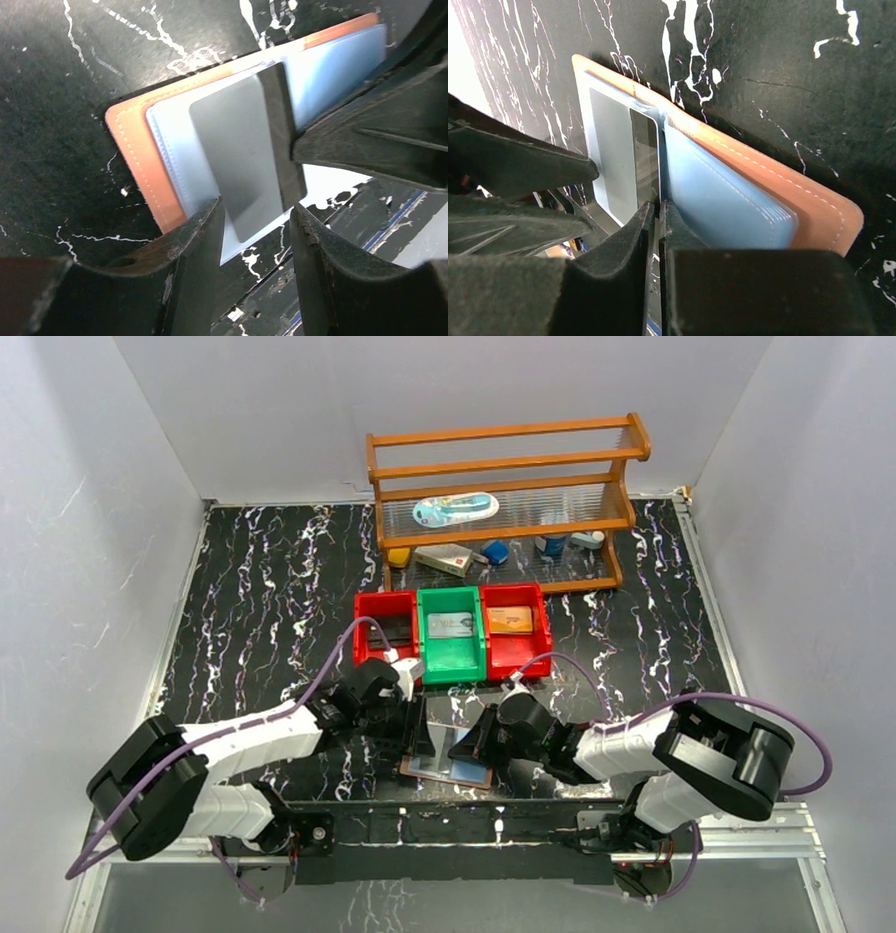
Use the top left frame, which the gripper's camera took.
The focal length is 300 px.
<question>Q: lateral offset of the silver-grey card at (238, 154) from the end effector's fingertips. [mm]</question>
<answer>Left 9 millimeters.</answer>
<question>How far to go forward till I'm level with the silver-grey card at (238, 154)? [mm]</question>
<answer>24 millimeters.</answer>
